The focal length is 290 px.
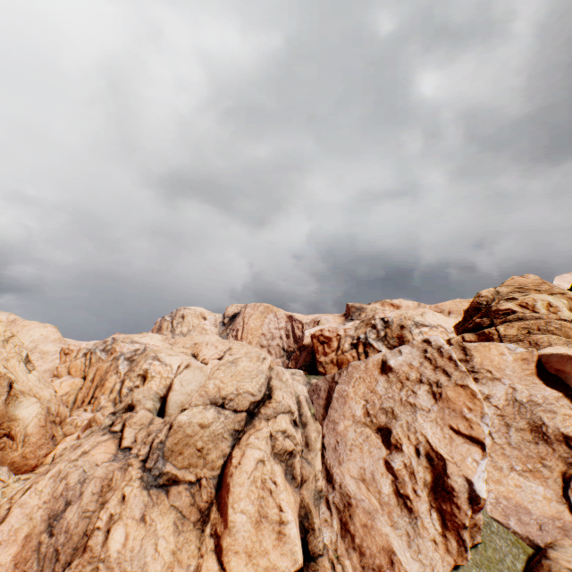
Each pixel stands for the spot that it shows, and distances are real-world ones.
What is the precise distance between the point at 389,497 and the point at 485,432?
330 centimetres

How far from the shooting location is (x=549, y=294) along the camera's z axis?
1433 centimetres

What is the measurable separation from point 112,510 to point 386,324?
62.2m

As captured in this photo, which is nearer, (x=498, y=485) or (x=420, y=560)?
(x=420, y=560)

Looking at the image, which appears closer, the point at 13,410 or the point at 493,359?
the point at 493,359

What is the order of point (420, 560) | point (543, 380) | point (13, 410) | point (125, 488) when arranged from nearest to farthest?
point (420, 560)
point (125, 488)
point (543, 380)
point (13, 410)

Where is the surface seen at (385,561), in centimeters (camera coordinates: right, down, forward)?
(248, 685, 711)

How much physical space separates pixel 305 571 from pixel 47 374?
77.0 m

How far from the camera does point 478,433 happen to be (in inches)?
319

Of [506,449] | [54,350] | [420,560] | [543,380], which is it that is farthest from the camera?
[54,350]

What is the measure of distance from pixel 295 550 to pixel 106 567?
465 centimetres

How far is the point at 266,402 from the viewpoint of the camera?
9.38 metres

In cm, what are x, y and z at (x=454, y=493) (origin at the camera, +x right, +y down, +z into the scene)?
(439, 541, 745)

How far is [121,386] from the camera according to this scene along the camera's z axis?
49125mm

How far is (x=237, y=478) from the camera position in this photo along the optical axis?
754cm

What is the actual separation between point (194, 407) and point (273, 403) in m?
2.66

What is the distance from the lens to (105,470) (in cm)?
887

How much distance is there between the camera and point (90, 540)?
7.22 m

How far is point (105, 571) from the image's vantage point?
6.84 meters

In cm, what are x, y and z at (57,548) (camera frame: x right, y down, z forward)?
(-606, 696, 759)

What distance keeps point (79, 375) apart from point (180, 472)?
68440mm

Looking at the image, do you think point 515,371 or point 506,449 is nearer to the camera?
point 506,449

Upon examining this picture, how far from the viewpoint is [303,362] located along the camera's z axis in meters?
76.0
